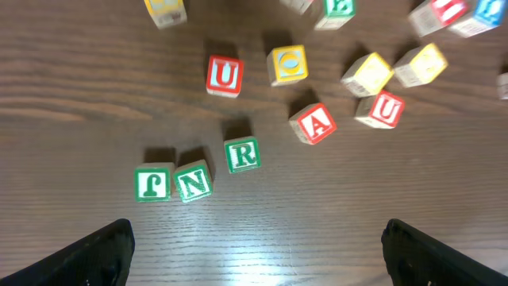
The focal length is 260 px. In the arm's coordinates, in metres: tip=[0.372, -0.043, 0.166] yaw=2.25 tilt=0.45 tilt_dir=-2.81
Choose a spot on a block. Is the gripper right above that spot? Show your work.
Block: pixel (313, 123)
Going straight down, the gripper lands at: (226, 169)
Offset right in the picture: about 0.078 m
Offset up in the picture: about 0.047 m
Picture right, in the arm's axes = (cos(yaw), sin(yaw)) = (cos(2.25), sin(2.25)) = (-0.628, 0.778)
Picture up, in the arm's axes = (-sin(yaw), cos(yaw)) = (-0.778, -0.628)
Move = offset right * picture right + offset up * picture up = 0.078 * (-0.628, 0.778) + 0.047 * (-0.778, -0.628) = (-0.086, 0.031) m
New position = tip + move = (0.372, -0.043) + (-0.086, 0.031) = (0.286, -0.012) m
Distance to move = sqrt((-0.086)^2 + 0.031^2) = 0.091 m
Lined up (within 0.02 m)? 0.091 >= 0.02, so no
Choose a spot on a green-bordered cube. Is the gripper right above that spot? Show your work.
Green-bordered cube: pixel (242, 148)
Going straight down, the gripper lands at: (226, 169)
Offset right in the picture: about 0.012 m
Offset up in the picture: about 0.023 m
Picture right, in the arm's axes = (cos(yaw), sin(yaw)) = (cos(2.25), sin(2.25)) = (-0.628, 0.778)
Picture up, in the arm's axes = (-sin(yaw), cos(yaw)) = (-0.778, -0.628)
Move = offset right * picture right + offset up * picture up = 0.012 * (-0.628, 0.778) + 0.023 * (-0.778, -0.628) = (-0.025, -0.005) m
New position = tip + move = (0.372, -0.043) + (-0.025, -0.005) = (0.347, -0.048) m
Distance to move = sqrt((-0.025)^2 + (-0.005)^2) = 0.025 m
Lined up (within 0.02 m)? 0.025 >= 0.02, so no
